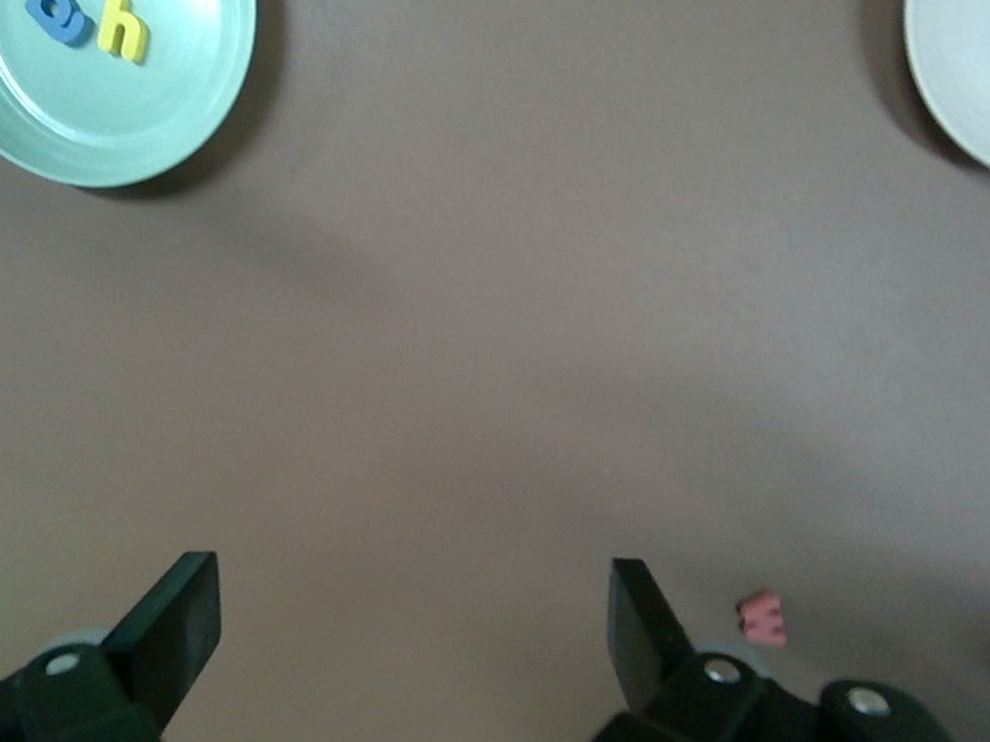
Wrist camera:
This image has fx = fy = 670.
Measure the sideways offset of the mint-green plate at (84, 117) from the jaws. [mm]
Best guess: 211 millimetres left.

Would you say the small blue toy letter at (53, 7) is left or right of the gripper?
Easy: left.

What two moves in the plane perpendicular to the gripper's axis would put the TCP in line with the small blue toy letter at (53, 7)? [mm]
It's 223 millimetres left and 234 millimetres up.

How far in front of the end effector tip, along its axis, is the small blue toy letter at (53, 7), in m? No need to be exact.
0.24 metres or so.

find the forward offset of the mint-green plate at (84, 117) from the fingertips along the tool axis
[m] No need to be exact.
Estimated 0.24 metres.

